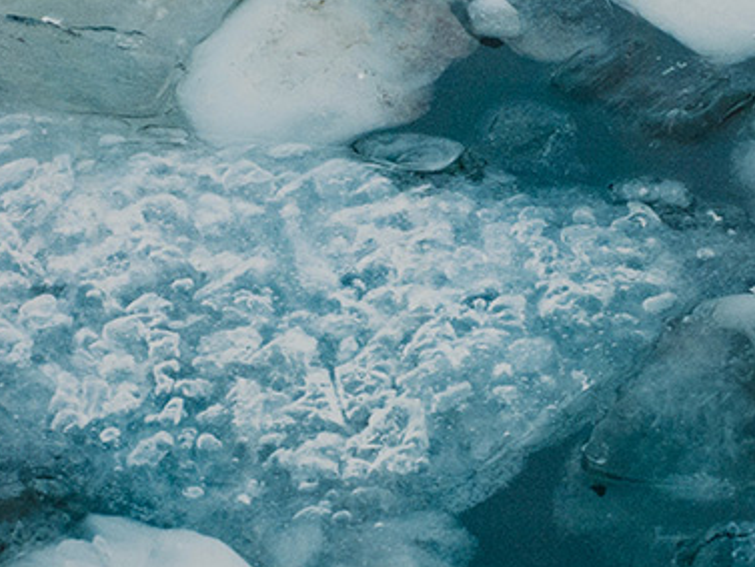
Q: Say the depth of the rounded ice chunk at (319, 63). [m] Just the number.
A: 2.49
